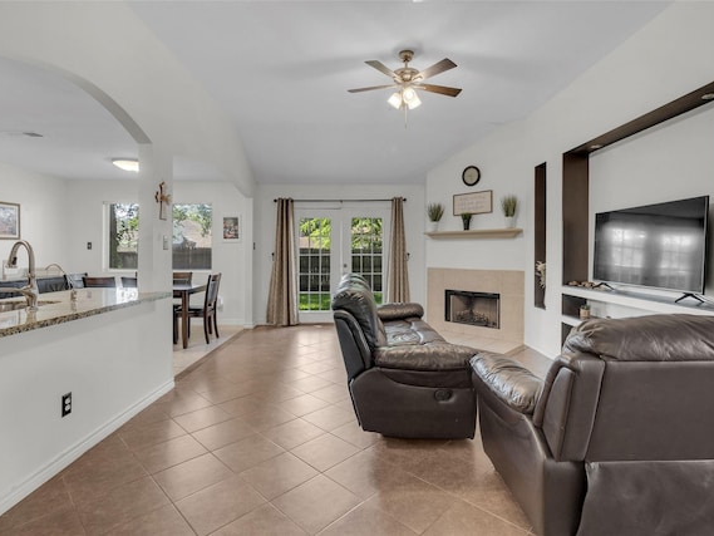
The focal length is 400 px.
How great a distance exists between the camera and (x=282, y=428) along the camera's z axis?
107 inches

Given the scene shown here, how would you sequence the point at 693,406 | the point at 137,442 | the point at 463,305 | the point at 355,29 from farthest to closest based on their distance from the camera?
the point at 463,305
the point at 355,29
the point at 137,442
the point at 693,406

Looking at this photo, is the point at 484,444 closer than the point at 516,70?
Yes

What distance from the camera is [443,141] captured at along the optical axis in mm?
5356

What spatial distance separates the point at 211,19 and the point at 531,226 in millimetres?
3796

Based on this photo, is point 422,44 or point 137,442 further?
point 422,44

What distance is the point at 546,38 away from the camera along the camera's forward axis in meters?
3.10

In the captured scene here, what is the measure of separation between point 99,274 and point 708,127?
802 cm

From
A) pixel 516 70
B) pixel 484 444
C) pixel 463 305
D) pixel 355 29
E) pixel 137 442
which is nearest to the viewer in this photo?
pixel 484 444

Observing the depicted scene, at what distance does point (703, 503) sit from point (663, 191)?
2447 millimetres

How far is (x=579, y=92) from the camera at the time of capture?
3.71 metres

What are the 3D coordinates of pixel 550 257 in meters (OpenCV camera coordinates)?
(2.07, -0.11, 4.28)

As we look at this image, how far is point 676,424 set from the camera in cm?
133

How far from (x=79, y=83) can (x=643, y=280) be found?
163 inches

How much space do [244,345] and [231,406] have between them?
217 cm

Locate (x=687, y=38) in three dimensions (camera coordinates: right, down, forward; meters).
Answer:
(2.12, -1.47, 2.55)

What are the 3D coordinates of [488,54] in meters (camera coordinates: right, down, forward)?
(1.10, -1.78, 3.34)

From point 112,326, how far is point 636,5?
164 inches

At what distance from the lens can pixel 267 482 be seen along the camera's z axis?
2067mm

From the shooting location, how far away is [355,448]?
95.5 inches

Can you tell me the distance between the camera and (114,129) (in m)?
4.45

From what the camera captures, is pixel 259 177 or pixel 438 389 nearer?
pixel 438 389

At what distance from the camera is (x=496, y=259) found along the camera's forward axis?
17.2 ft
